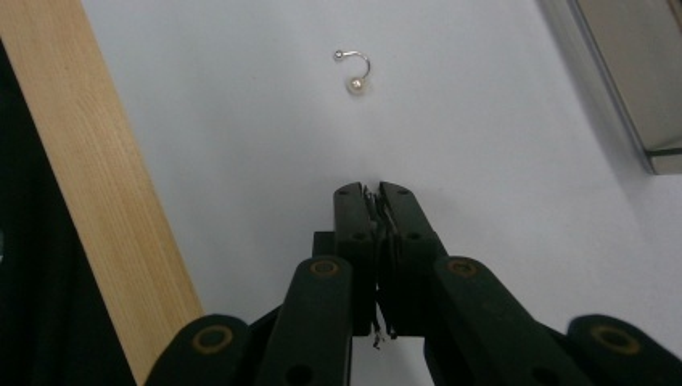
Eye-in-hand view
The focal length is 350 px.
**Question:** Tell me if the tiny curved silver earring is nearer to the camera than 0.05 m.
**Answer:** no

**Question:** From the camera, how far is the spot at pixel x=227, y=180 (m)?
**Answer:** 0.121 m

